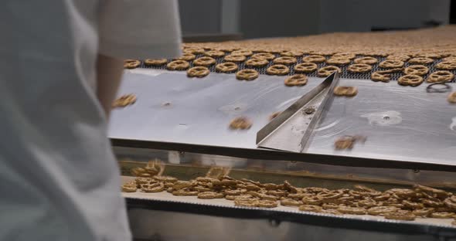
Input: narrower than 0.095 meters, the metal scraper blade?
Output: yes
Input: In the real world, how long is the pretzel seen at (431, 190)? I need it in meters.
Output: 0.06
